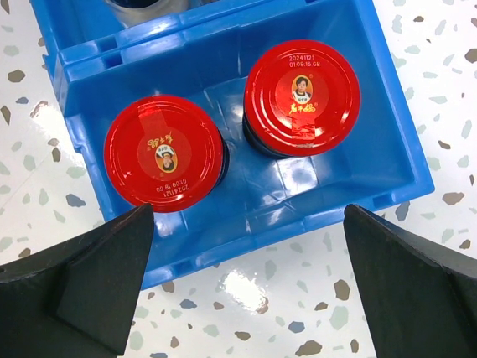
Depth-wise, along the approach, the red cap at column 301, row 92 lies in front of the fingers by 0.07 m.
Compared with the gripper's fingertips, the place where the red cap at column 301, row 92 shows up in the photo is higher.
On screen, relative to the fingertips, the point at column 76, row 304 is lower.
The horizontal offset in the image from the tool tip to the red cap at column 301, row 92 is 0.03 m to the right.
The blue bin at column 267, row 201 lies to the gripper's right.
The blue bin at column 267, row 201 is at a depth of 0.32 m.
